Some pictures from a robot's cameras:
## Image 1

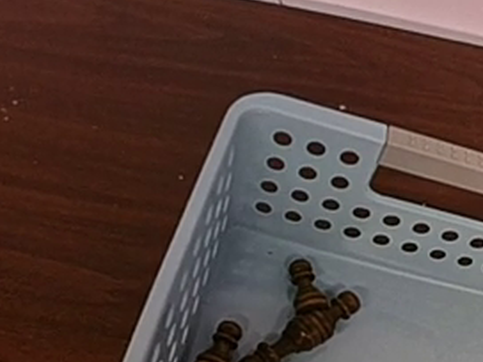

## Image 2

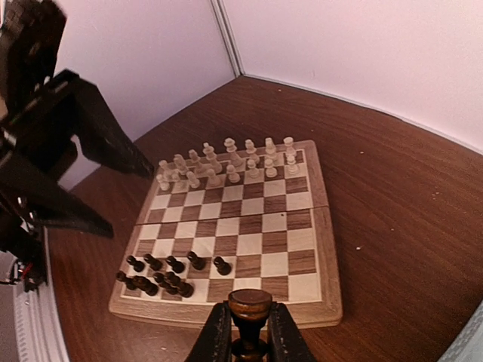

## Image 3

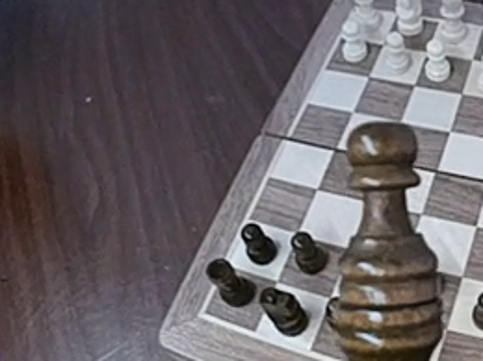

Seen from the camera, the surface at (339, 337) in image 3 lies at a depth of 9.2 cm.
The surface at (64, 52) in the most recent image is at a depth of 53.5 cm.
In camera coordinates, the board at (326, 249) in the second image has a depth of 27.1 cm.
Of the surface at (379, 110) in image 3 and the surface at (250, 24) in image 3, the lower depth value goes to the surface at (379, 110) in image 3.
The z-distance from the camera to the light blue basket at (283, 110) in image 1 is 24.3 cm.
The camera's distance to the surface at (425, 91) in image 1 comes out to 39.4 cm.
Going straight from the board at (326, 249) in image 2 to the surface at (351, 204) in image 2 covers 9.5 cm.
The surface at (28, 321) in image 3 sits 39.4 cm from the camera.
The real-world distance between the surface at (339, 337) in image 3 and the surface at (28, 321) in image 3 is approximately 34.7 cm.
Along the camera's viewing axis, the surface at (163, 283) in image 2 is 26.1 cm out.
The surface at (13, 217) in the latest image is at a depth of 44.5 cm.
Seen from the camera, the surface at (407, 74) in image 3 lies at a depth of 38.4 cm.
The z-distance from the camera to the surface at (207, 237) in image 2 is 32.7 cm.
